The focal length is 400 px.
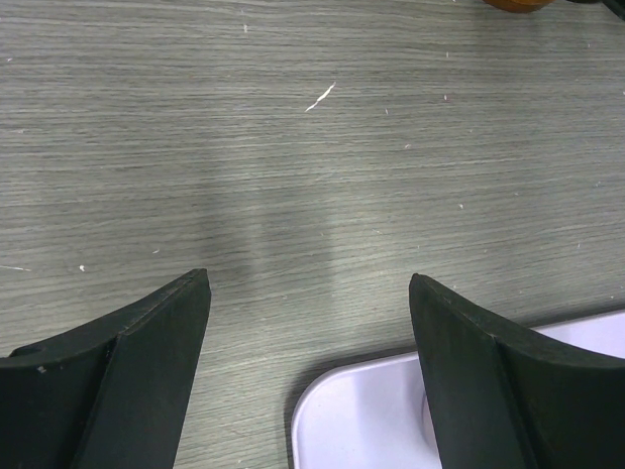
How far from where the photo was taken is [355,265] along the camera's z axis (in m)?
0.239

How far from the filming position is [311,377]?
23.4 centimetres

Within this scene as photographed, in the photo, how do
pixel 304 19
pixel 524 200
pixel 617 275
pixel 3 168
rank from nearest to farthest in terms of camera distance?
pixel 3 168, pixel 304 19, pixel 524 200, pixel 617 275

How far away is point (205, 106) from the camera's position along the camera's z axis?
215 millimetres

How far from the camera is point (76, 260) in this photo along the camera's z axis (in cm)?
20.0

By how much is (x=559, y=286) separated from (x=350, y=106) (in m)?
0.196

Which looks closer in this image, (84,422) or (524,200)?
(84,422)

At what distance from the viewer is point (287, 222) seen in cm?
22.8

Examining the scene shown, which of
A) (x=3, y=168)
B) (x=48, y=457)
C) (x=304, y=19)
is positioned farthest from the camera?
(x=304, y=19)

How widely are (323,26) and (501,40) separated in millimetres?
124

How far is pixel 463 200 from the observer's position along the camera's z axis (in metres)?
0.257

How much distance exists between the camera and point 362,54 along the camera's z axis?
0.237 m

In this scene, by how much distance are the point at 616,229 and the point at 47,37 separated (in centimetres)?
38.3

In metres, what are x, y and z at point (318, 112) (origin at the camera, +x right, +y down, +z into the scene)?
(0.004, -0.071, 0.231)

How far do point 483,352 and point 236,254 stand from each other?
159 mm

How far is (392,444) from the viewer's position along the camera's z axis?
9.67 inches

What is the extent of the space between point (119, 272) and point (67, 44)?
118 millimetres

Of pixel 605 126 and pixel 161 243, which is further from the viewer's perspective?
pixel 605 126

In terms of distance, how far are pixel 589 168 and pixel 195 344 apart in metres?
0.296

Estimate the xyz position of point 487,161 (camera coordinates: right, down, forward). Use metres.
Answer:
(0.116, -0.048, 0.261)

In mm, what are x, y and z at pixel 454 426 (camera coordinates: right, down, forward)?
(37, 49, 101)

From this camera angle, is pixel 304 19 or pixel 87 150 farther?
pixel 304 19

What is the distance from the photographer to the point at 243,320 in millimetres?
223
